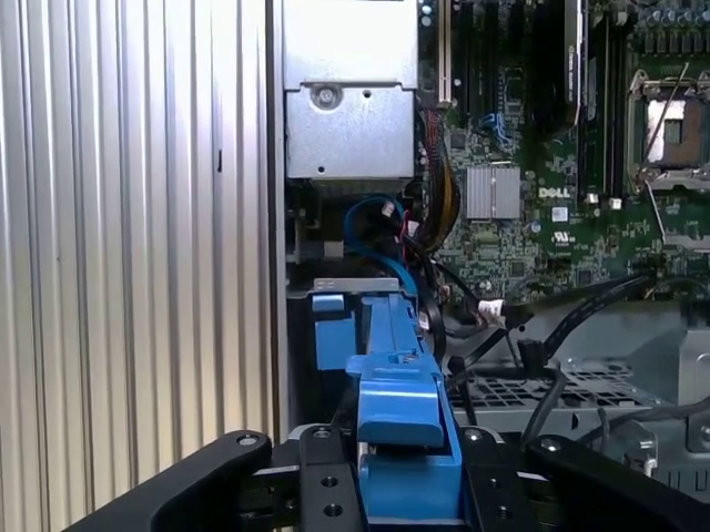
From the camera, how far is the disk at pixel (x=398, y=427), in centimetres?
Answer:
It's 10.5 cm away.
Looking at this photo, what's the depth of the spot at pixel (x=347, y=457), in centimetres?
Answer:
Roughly 10.2 cm.
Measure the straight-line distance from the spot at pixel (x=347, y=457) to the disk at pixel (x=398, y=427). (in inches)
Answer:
They're about 0.5 in apart.
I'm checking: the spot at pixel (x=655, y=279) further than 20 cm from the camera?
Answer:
Yes
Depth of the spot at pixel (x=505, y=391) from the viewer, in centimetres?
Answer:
That's 33.0 cm.
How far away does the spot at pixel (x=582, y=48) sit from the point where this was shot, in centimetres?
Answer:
Approximately 28.3 cm.
